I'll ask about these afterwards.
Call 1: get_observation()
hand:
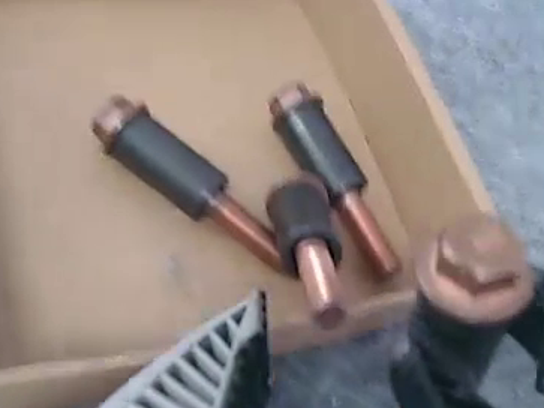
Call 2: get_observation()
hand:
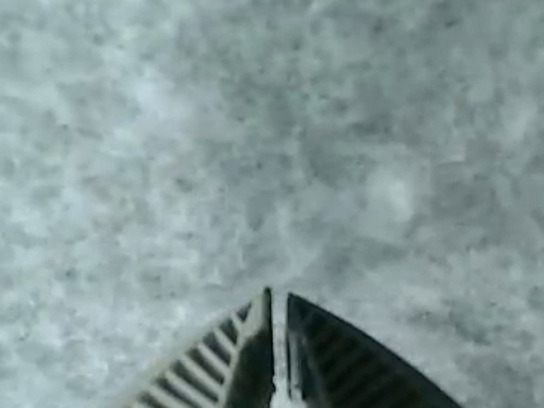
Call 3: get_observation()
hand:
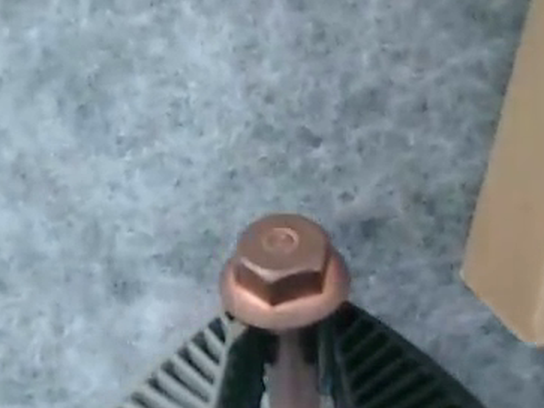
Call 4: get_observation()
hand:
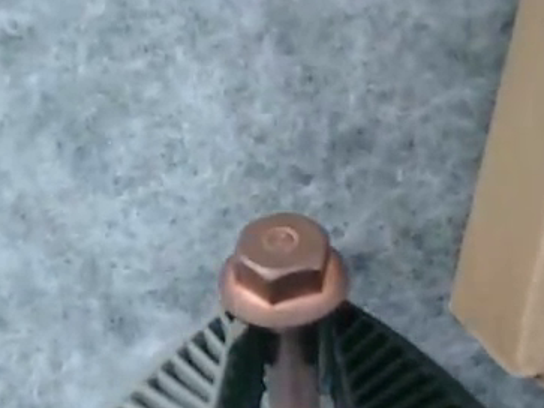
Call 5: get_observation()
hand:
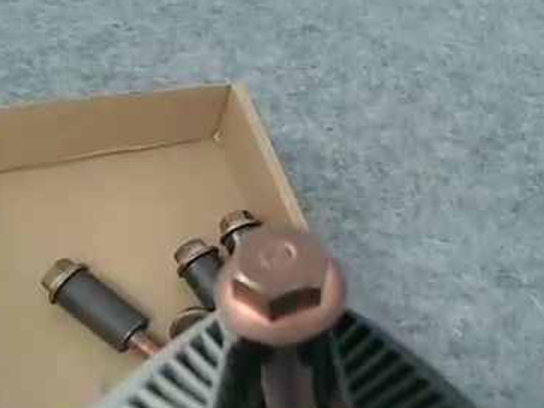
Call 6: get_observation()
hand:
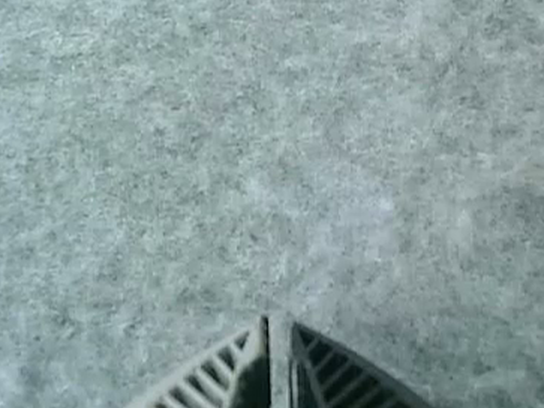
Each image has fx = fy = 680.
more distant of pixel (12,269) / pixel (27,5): Pixel (27,5).
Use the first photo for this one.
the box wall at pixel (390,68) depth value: 9.1in.
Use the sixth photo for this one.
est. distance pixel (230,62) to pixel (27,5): 2.6in.
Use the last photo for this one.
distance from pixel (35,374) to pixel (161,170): 2.4in.
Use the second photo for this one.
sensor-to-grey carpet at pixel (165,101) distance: 4.2in.
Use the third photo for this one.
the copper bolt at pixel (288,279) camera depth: 3.9in.
